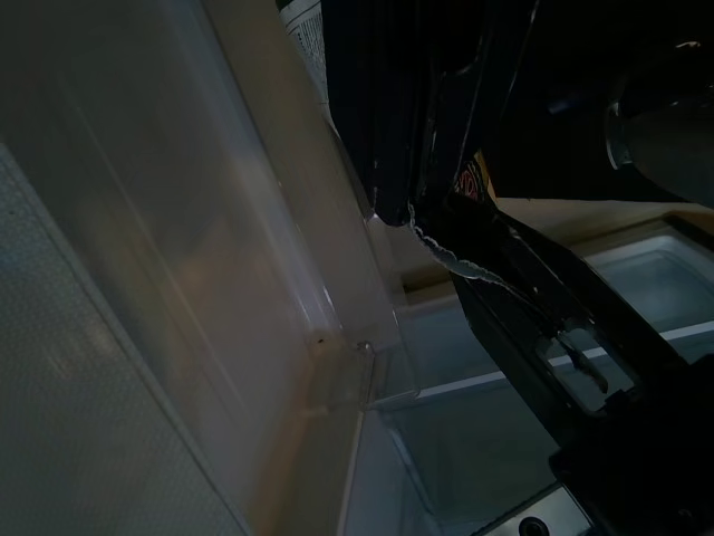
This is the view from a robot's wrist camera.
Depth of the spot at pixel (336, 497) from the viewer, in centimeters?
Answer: 34.5
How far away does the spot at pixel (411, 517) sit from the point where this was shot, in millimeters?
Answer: 595
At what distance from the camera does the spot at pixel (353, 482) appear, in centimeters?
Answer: 36.5
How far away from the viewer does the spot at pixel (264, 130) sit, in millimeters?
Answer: 445
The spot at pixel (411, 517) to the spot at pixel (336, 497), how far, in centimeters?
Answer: 30.5
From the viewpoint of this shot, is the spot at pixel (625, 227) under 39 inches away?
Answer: Yes.
